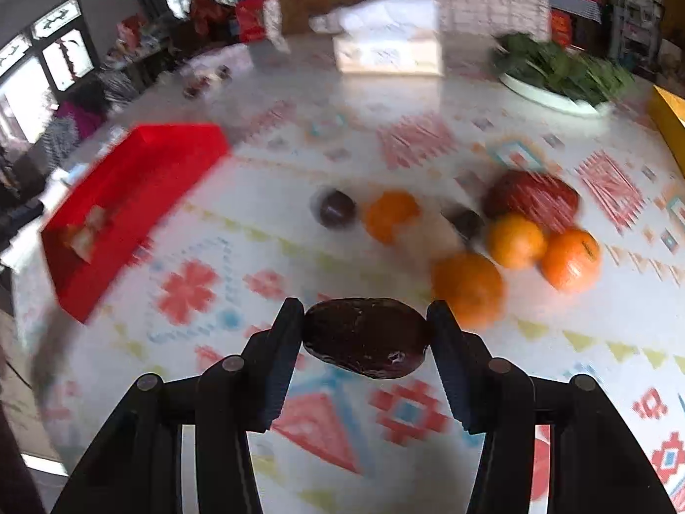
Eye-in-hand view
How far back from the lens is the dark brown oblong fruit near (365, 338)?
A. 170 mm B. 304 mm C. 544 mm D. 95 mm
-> D.
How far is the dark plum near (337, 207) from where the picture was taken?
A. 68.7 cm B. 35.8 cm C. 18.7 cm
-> C.
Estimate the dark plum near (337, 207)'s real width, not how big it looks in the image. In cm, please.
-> 2.3 cm
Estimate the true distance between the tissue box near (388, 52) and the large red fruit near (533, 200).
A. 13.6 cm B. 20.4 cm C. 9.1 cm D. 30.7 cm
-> D.
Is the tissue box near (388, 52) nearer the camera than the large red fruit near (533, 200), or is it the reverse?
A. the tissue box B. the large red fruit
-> B.
